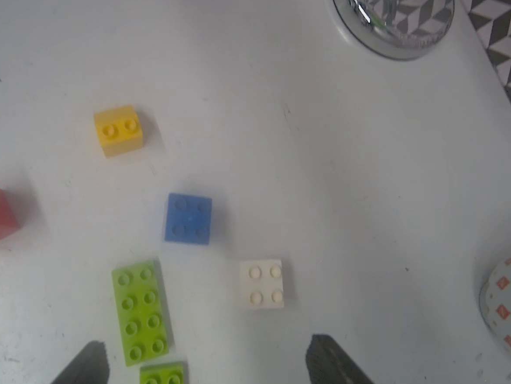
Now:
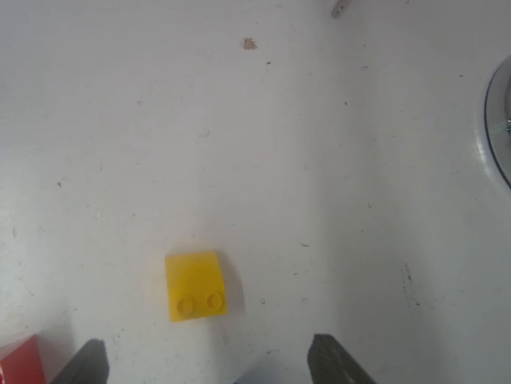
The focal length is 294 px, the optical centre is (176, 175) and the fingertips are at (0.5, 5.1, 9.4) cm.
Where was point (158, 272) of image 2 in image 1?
[90, 127]
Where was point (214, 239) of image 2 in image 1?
[129, 98]
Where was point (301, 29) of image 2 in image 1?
out of view
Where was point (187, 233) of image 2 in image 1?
[107, 96]
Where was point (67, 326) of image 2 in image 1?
[27, 181]
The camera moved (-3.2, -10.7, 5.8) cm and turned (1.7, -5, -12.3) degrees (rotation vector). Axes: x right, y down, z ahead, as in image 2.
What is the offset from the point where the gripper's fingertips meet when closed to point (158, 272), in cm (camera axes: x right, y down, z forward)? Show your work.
Same point in image 1: (90, 127)
Lens distortion: small
Without the rotation = (90, 127) rotated by (-1.7, 5, 12.3) degrees = (128, 123)
Disparity in y = 123 - 272 = -149 px
Pixels from centre = 123 - 175 = -52 px
Depth = (focal length * move down - pixels from centre * move ahead) / disparity = (294 * (-10.7) - (-52) * 5.8) / (-149) = (-3145.8 - (-301.6)) / (-149) = -2844.2 / (-149) = 19.1 cm
Right of the camera ~ -1.2 cm
Down from the camera ~ 5.9 cm
Offset = (right, down, depth) - fingertips = (-1.2, 5.9, 19.1) - (0.5, 5.1, 9.4) = (-1.7, 0.8, 9.7) cm
Would the fingertips close on that exact spot? no
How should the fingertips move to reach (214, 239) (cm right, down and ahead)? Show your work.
Same point in image 1: (129, 98)
Lens distortion: small
Without the rotation = (129, 98) rotated by (-1.7, 5, 12.3) degrees = (171, 102)
Disparity in y = 102 - 239 = -137 px
Pixels from centre = 102 - 175 = -73 px
Depth = (focal length * move down - pixels from centre * move ahead) / disparity = (294 * (-10.7) - (-73) * 5.8) / (-137) = (-3145.8 - (-423.4)) / (-137) = -2722.4 / (-137) = 19.9 cm
Right of the camera ~ 2.6 cm
Down from the camera ~ 4.0 cm
Offset = (right, down, depth) - fingertips = (2.6, 4.0, 19.9) - (0.5, 5.1, 9.4) = (2.1, -1.1, 10.5) cm
Would the fingertips close on that exact spot? no
